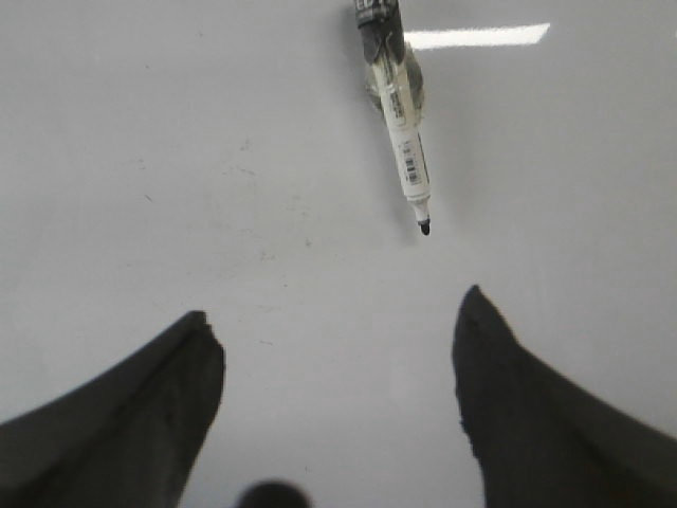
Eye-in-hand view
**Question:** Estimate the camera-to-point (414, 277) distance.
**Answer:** 0.313 meters

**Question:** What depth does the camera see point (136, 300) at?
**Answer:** 0.312 meters

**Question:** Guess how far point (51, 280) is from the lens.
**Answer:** 0.307 meters

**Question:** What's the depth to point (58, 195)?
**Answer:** 0.292 meters

